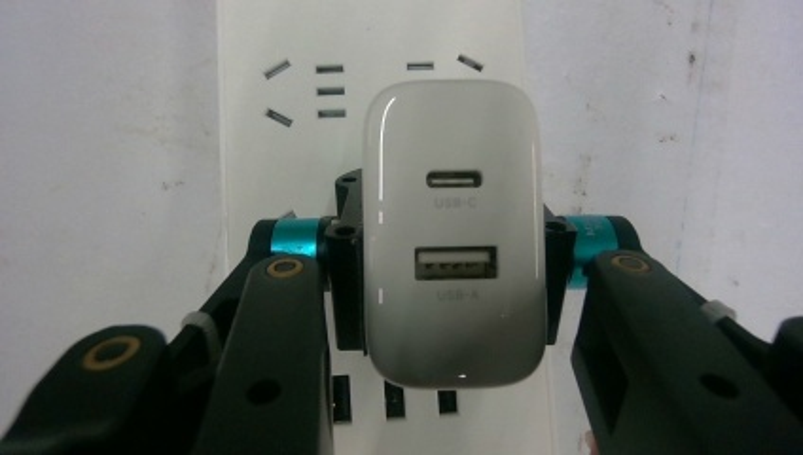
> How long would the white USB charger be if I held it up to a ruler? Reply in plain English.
I'd put the white USB charger at 5.8 centimetres.
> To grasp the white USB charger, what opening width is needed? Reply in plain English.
I'd put it at 3.4 centimetres.
